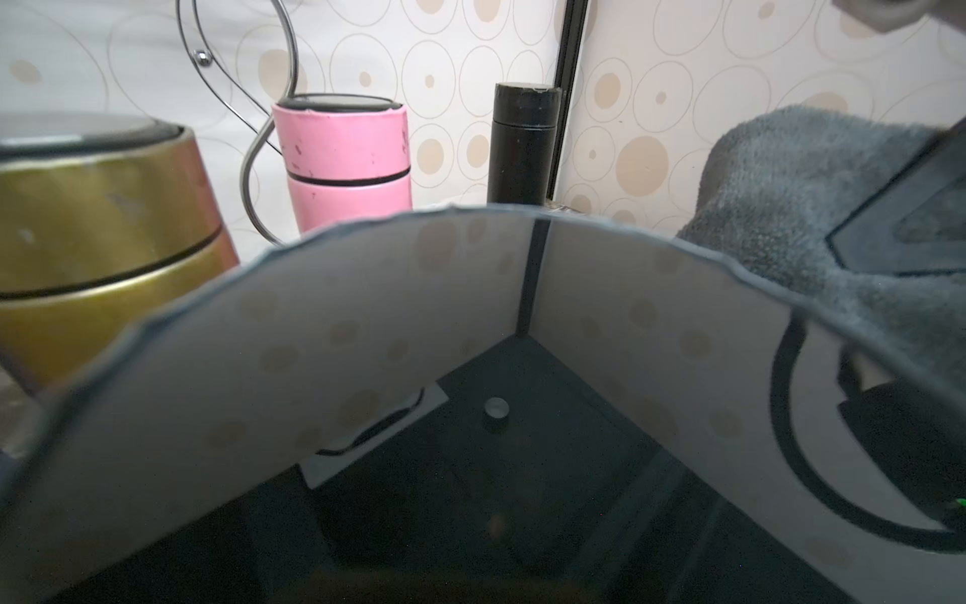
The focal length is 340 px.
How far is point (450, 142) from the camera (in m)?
0.632
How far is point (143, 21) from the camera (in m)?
0.346
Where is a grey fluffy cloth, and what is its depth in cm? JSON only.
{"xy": [800, 164], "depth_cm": 11.6}
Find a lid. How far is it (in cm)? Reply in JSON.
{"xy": [525, 103], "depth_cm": 30.1}
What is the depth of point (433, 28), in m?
0.525
